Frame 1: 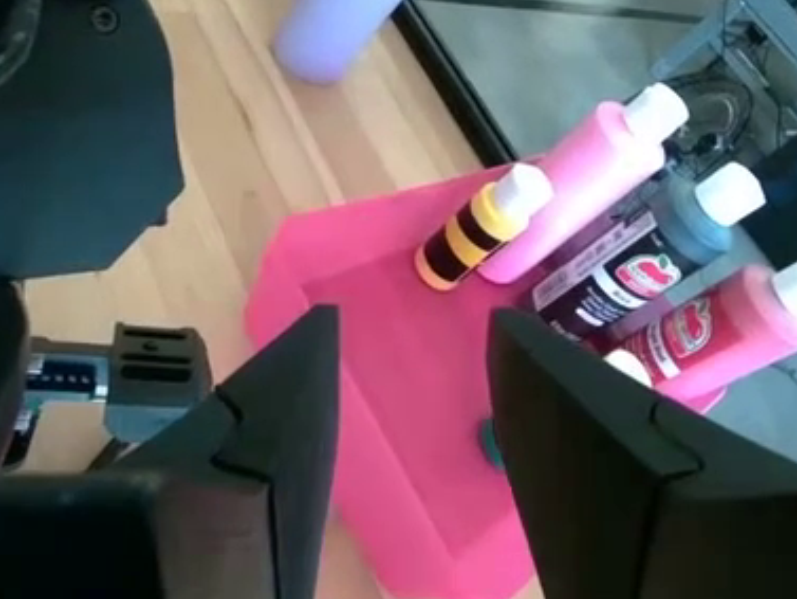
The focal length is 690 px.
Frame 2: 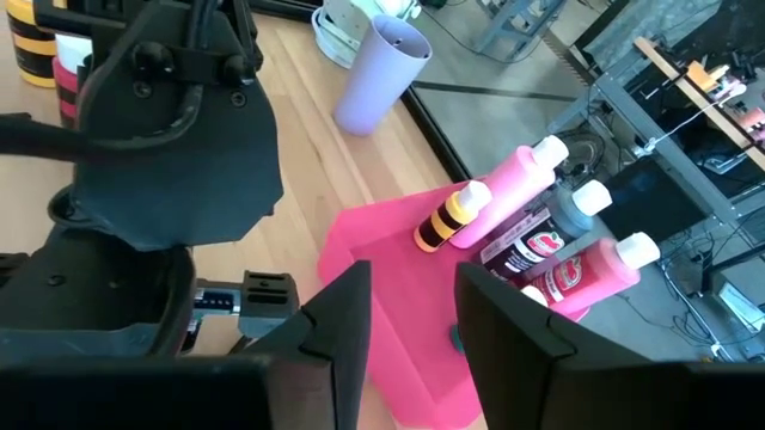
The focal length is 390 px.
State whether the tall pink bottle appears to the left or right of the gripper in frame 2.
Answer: right
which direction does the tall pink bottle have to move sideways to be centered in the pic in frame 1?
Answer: left
